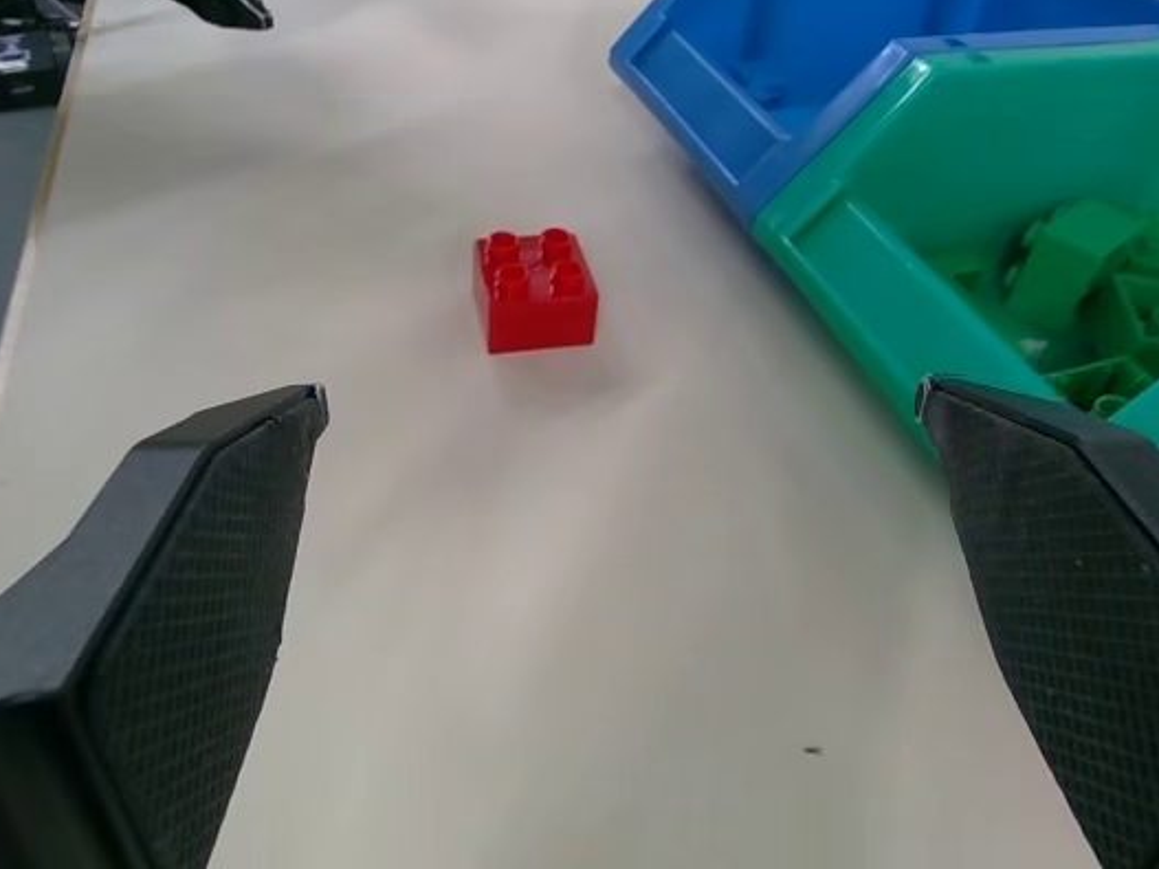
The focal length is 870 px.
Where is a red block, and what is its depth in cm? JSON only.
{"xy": [537, 295], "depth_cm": 24.7}
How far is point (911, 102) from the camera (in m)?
0.24
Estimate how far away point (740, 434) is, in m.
0.23
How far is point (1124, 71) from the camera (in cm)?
26.4
